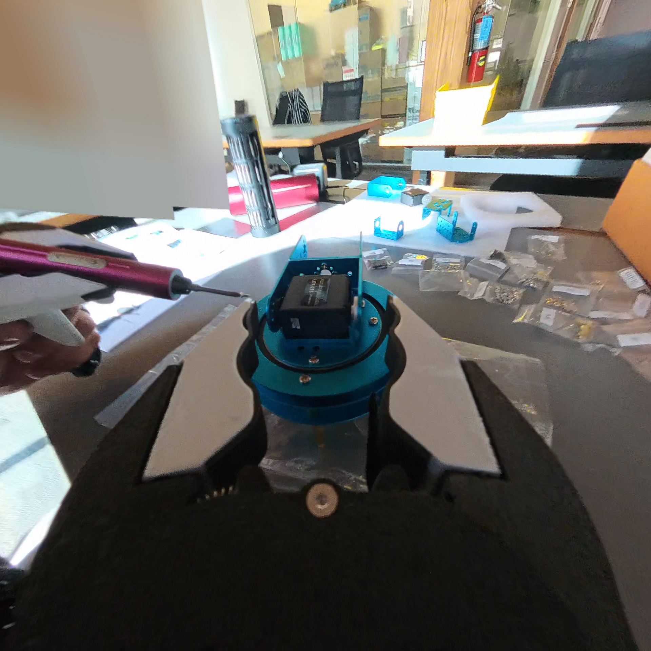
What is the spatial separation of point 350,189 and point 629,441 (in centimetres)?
66.1

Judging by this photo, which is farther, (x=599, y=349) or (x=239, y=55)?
(x=239, y=55)

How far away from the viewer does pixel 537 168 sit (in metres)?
0.995

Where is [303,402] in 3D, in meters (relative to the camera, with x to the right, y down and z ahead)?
(-0.012, 0.042, 0.150)

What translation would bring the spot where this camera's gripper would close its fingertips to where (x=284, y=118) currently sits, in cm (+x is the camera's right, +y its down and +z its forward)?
(-48.9, -246.6, 312.1)

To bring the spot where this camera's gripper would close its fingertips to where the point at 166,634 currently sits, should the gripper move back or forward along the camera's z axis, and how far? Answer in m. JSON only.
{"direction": "back", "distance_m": 0.115}

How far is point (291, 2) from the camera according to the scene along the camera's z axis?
3.696 m

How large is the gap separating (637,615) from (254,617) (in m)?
0.196

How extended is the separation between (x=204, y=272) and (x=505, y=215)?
0.471 m

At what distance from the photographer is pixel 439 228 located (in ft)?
1.406

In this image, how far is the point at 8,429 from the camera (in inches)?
46.01

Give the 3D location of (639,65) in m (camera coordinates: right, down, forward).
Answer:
(1.402, -1.161, 1.219)

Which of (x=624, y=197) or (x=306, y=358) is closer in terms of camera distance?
(x=306, y=358)

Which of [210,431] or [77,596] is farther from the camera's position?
[210,431]

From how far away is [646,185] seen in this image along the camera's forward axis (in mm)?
316

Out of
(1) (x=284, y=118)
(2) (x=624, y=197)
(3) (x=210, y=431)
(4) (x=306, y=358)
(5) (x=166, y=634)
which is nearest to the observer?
(5) (x=166, y=634)

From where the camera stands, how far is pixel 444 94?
1130 mm

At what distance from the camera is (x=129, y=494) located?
2.21 inches

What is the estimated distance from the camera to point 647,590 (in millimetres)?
129

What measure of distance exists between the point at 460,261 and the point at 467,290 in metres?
0.066

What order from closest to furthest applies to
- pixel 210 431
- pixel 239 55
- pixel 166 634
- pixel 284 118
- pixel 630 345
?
pixel 166 634 → pixel 210 431 → pixel 630 345 → pixel 284 118 → pixel 239 55

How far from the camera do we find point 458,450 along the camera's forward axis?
64 millimetres

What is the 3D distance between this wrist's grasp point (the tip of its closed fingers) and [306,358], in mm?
38

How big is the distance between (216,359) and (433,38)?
282.6 cm

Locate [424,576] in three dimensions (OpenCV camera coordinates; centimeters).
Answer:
(1.5, 3.9, 4.2)

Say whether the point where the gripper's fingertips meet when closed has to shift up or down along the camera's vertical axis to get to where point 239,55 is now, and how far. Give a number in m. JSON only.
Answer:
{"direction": "up", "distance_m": 4.403}

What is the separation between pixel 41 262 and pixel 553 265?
1.573 feet
